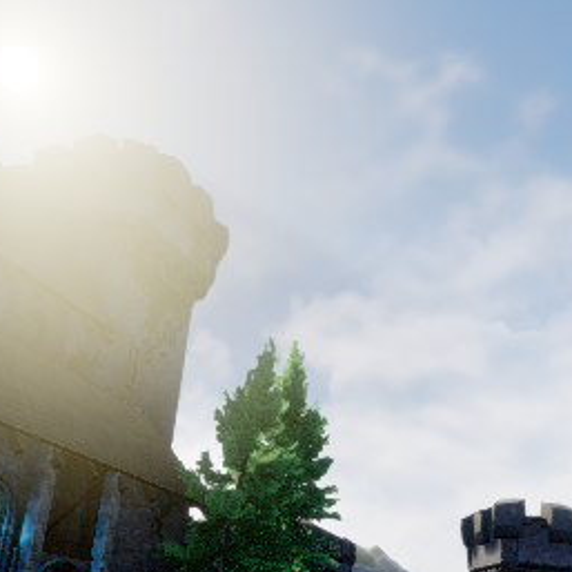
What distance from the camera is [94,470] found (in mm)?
20488

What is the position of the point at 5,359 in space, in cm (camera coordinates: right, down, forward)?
(-796, 221, 2015)

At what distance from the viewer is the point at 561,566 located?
36220mm

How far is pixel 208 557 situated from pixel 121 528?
2.99 m

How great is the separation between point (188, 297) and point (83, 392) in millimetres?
11037

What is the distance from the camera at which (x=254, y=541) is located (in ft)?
74.1

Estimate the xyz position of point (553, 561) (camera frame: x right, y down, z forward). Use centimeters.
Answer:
(1438, 1494, 3635)

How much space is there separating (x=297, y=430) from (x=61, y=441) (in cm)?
1086

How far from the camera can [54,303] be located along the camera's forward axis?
2538 cm

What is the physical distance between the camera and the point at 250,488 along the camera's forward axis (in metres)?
23.0

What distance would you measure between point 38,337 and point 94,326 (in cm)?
288

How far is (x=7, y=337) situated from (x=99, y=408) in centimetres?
396

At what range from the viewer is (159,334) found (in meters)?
31.1

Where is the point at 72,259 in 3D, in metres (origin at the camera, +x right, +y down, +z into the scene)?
(-8.42, -0.82, 28.63)

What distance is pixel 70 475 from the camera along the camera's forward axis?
66.9ft

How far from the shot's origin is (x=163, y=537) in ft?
79.2

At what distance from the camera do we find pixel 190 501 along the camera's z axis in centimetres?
2581
